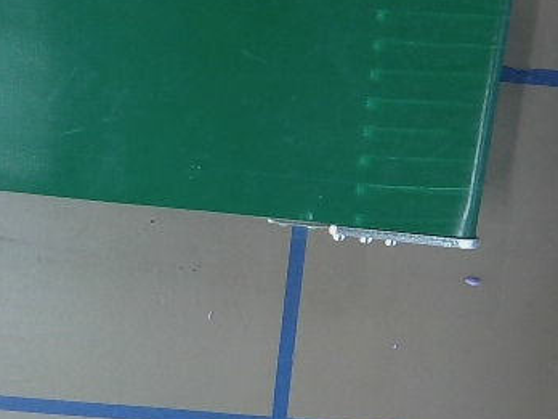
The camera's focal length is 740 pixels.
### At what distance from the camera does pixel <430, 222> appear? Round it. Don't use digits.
Forty centimetres

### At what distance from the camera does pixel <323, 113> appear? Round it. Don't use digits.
Thirty-eight centimetres

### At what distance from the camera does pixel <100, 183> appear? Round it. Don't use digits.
Thirty-nine centimetres

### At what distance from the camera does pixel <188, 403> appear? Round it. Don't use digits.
Forty-nine centimetres

